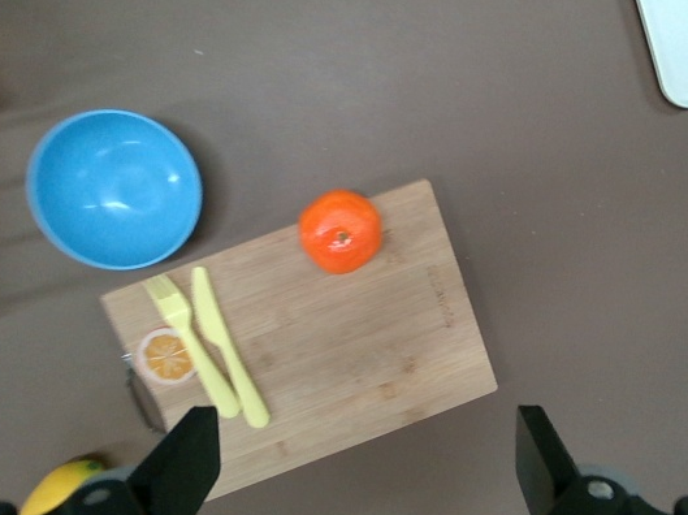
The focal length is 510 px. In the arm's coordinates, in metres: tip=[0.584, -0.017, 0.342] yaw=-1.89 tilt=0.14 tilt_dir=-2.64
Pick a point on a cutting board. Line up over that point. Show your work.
Cutting board: pixel (358, 354)
Where the gripper would land: (356, 243)
Offset right in the picture ~ -0.003 m
Offset up in the picture ~ -0.126 m
Picture right, in the arm's axes = (cos(yaw), sin(yaw)) = (cos(-1.89), sin(-1.89)) = (-0.314, -0.949)
Picture up, in the arm's axes = (-sin(yaw), cos(yaw)) = (0.949, -0.314)
Move = offset right * picture right + offset up * picture up = -0.003 * (-0.314, -0.949) + (-0.126) * (0.949, -0.314) = (-0.119, 0.042) m
Goal = tip + move = (0.584, -0.017) + (-0.119, 0.042) = (0.465, 0.025) m
Distance to move = sqrt((-0.119)**2 + 0.042**2) = 0.126 m
Lined up to begin with (within 0.02 m)? 0.126 >= 0.02, so no
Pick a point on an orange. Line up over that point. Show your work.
Orange: pixel (340, 226)
Where the gripper would land: (356, 243)
Offset right in the picture ~ -0.015 m
Offset up in the picture ~ 0.015 m
Picture right, in the arm's axes = (cos(yaw), sin(yaw)) = (cos(-1.89), sin(-1.89)) = (-0.314, -0.949)
Picture up, in the arm's axes = (-sin(yaw), cos(yaw)) = (0.949, -0.314)
Move = offset right * picture right + offset up * picture up = -0.015 * (-0.314, -0.949) + 0.015 * (0.949, -0.314) = (0.019, 0.010) m
Goal = tip + move = (0.584, -0.017) + (0.019, 0.010) = (0.603, -0.007) m
Distance to move = sqrt(0.019**2 + 0.010**2) = 0.021 m
Lined up to begin with (within 0.02 m)? 0.021 >= 0.02, so no
